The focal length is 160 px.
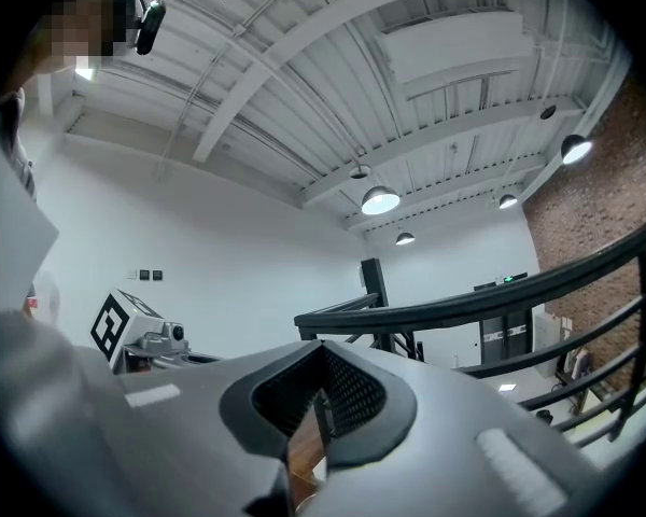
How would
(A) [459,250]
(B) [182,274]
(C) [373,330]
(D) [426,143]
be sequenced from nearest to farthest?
(C) [373,330] → (B) [182,274] → (D) [426,143] → (A) [459,250]

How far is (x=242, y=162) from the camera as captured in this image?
2.109 meters

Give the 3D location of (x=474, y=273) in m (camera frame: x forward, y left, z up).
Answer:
(4.017, -4.756, -0.445)

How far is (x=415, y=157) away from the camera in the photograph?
8.127 ft

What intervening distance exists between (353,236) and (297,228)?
2511mm

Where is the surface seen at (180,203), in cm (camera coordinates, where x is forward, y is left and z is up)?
(138.4, 153.6, 60.1)

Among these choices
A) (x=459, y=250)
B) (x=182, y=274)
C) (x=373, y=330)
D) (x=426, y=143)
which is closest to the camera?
(x=373, y=330)

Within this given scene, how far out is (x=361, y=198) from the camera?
376.7cm

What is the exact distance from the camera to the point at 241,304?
5.841 ft

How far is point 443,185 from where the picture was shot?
323.3 cm

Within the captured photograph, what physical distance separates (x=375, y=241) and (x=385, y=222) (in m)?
0.835

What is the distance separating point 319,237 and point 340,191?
43.50 inches

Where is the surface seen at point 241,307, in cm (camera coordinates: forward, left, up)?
(176.7, 95.8, -57.5)

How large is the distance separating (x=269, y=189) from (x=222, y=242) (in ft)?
4.165

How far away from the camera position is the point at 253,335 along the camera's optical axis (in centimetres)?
178.9

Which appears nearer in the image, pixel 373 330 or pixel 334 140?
pixel 373 330

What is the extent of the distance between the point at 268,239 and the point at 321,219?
1.638 meters

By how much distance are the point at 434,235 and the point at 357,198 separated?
123.16 inches

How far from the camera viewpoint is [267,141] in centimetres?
183.7

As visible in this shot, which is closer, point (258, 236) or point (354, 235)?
point (258, 236)

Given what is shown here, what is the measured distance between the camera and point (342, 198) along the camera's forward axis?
144.59 inches

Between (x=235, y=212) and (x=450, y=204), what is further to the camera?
(x=450, y=204)

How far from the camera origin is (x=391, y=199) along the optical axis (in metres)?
1.936
